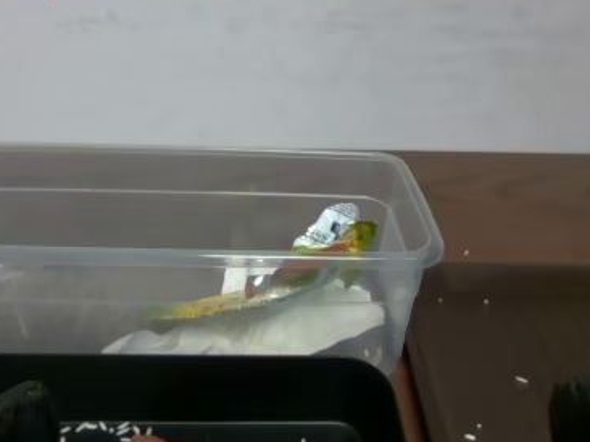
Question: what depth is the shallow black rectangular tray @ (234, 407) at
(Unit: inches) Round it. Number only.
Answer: 11

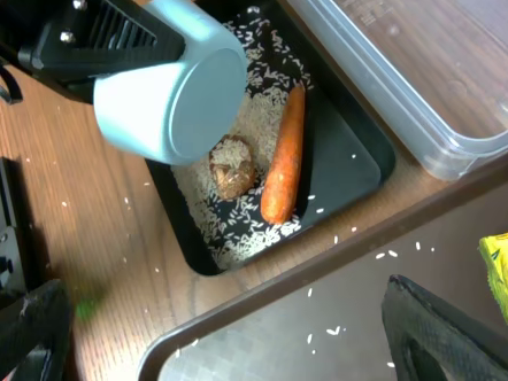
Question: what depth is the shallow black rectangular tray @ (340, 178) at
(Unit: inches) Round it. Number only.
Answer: 13

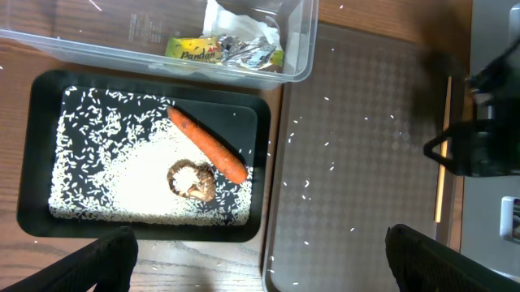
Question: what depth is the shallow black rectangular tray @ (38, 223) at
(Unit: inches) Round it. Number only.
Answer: 12

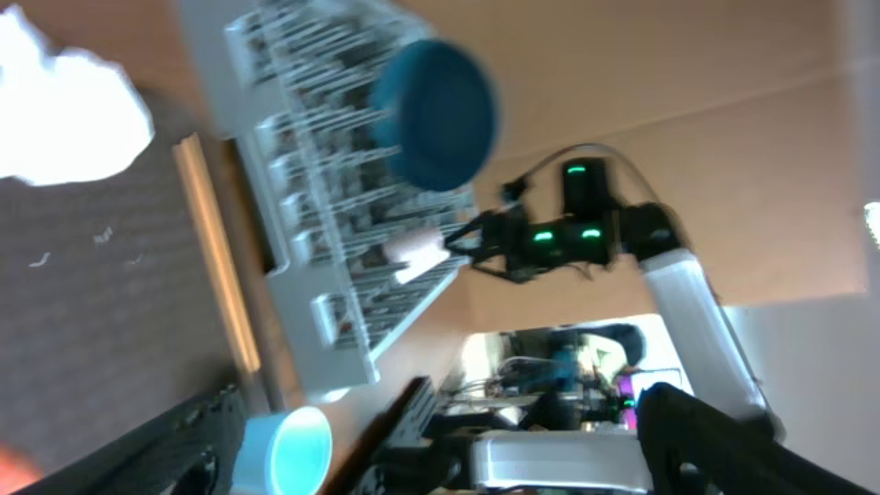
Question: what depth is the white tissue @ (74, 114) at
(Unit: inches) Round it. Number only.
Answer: 12

